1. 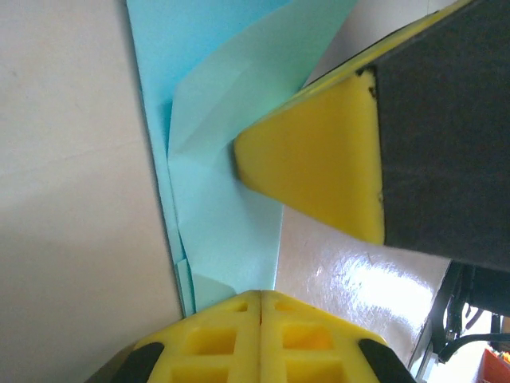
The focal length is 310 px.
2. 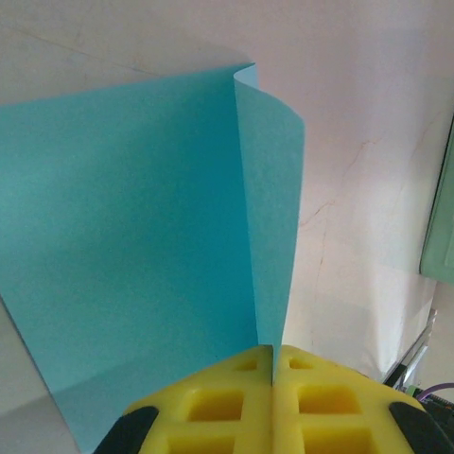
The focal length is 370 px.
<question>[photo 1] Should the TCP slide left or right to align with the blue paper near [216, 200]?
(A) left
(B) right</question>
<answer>A</answer>
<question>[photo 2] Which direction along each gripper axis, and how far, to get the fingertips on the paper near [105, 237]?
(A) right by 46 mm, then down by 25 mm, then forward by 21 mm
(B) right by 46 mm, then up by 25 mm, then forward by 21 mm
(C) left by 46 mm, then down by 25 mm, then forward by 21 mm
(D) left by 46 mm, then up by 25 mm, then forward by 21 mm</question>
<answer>D</answer>
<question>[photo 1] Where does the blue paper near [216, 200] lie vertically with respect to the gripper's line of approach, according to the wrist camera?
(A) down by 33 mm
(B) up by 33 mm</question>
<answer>B</answer>
